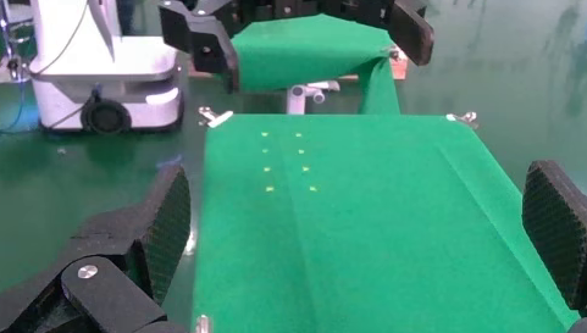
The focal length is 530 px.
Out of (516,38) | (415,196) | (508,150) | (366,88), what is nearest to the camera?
(415,196)

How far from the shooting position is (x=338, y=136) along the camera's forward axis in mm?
1069

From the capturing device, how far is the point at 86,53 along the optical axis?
1.862 metres

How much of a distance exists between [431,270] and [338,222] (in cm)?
16.4

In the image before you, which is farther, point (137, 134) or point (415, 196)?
point (137, 134)

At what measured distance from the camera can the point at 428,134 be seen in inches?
42.35

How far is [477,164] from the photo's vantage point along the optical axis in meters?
0.994

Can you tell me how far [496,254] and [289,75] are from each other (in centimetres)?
83.0

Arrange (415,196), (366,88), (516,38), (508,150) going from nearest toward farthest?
(415,196)
(366,88)
(508,150)
(516,38)

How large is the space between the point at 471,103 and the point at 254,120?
159.1 centimetres

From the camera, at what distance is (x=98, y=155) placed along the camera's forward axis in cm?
188.0

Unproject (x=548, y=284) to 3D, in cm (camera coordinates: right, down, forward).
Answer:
(36.0, 16.7, 73.4)

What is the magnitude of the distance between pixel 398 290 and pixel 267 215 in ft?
0.789

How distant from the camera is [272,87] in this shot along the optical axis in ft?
4.802

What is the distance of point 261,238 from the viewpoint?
806 millimetres

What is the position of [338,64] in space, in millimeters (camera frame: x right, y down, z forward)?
(125, -280, 1441)

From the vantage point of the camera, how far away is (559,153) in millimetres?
2084

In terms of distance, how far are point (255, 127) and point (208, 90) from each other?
1.205 metres

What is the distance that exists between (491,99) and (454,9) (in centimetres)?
124.7

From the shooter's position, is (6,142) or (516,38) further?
(516,38)

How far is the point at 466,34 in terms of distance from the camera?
10.113 feet

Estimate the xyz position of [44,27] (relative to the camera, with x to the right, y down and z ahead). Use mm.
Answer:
(-813, -457, 1771)
